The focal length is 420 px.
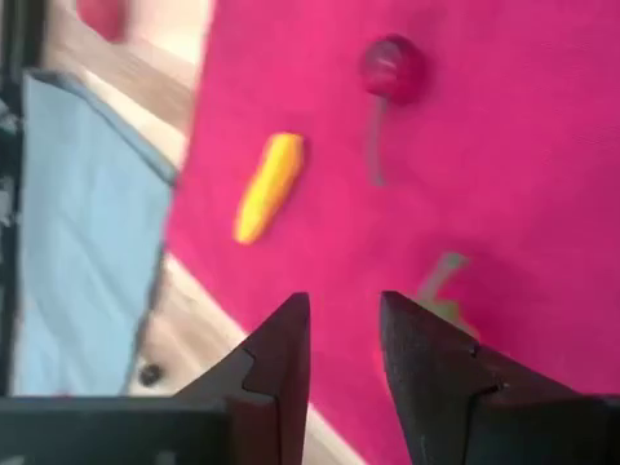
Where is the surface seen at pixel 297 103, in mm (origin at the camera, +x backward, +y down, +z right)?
(-195, -59, -6)

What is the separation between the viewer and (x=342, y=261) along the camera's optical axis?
0.609 feet

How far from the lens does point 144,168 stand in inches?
11.52

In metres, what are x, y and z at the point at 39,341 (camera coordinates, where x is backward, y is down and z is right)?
(-0.457, 0.121, -0.300)

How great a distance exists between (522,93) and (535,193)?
0.032 m

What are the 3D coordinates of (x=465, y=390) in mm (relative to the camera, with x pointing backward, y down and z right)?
(-60, 23, 22)

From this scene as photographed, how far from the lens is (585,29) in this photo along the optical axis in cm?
12.3

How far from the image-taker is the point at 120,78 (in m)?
0.311

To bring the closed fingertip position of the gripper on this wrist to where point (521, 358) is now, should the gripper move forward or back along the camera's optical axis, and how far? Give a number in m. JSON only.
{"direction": "forward", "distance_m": 0.031}

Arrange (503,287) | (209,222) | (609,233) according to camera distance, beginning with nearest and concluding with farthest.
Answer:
(609,233), (503,287), (209,222)

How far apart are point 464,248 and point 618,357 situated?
0.177 ft

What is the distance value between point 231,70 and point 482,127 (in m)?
0.135

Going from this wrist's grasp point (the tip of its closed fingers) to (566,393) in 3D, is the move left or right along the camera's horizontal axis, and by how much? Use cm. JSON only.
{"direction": "right", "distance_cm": 2.7}

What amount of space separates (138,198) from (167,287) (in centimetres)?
6.8

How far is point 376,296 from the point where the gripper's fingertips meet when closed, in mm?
69

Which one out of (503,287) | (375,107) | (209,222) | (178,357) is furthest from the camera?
(178,357)

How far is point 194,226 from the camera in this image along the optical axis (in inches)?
10.04

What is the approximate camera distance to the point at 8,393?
0.557 metres

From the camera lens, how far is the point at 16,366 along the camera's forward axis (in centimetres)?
52.1

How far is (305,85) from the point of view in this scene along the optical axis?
0.627 ft

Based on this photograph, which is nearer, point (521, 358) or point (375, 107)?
point (521, 358)

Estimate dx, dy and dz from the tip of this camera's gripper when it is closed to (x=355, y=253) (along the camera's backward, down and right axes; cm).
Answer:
(-7.1, -1.0, 1.0)

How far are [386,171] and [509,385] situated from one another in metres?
0.118

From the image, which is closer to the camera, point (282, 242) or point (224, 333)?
point (282, 242)

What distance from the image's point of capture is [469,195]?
0.147 metres

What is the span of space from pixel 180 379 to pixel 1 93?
14.17 inches

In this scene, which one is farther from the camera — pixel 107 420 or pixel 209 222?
pixel 209 222
